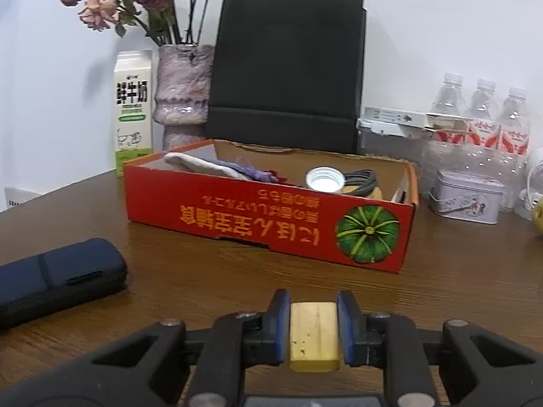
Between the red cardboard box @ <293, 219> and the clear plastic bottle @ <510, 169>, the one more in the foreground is the red cardboard box.
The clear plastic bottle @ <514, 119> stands 214 millimeters high.
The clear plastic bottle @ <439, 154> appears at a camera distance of 560 millimeters.
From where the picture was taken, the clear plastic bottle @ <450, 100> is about 567 millimeters away.
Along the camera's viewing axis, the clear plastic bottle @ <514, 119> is 536 millimeters out.
